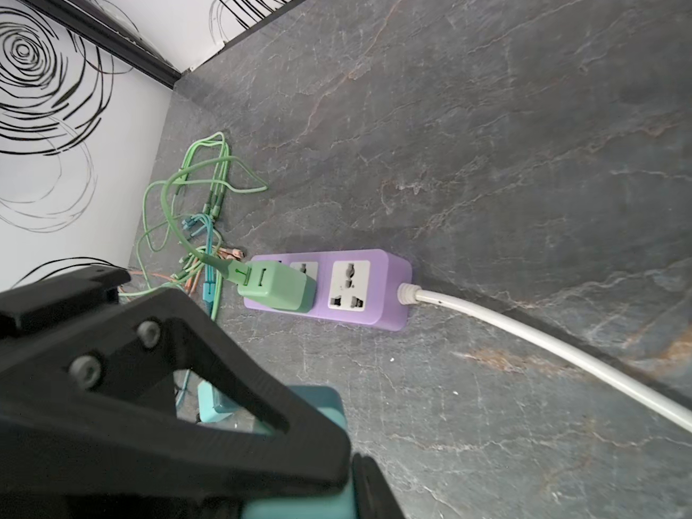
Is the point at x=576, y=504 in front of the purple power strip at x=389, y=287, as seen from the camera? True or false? True
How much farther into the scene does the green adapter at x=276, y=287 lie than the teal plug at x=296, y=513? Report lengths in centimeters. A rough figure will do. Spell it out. Seventeen centimetres
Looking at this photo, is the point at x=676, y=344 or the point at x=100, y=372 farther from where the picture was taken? The point at x=676, y=344
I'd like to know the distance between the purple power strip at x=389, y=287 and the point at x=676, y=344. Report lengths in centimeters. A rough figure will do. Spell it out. Thirteen centimetres
